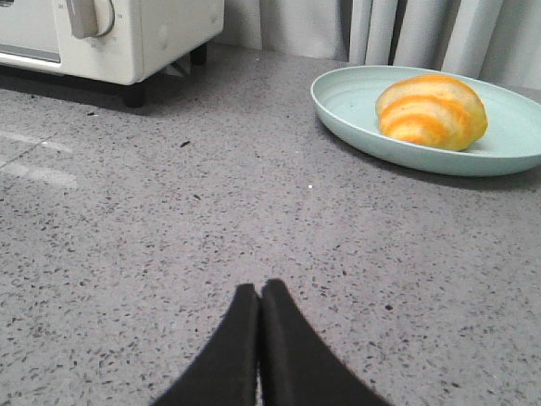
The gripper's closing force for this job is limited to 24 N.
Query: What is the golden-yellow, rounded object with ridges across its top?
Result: A bread roll or bun
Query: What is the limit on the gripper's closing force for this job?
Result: The closing force is limited to 24 N.
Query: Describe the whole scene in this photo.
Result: A speckled grey countertop fills most of the view, with a bread roll on a pale green plate at the upper right. Part of a white appliance with a knob and dark feet stands at the upper left. The dark, pointed tip of what looks like the gripper reaches in from the bottom edge.
Query: camera to pixel (356,272) distance pls
[inches]
Result: 9.0 inches
Query: please estimate depth for the bread at pixel (432,109)
[inches]
Result: 12.9 inches
Query: How far is the pale green plate at pixel (353,109) located from the bread at pixel (432,109), in inches?
Result: 4.0 inches
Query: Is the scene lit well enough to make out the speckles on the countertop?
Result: Yes, the lighting is bright enough to see the speckles clearly.
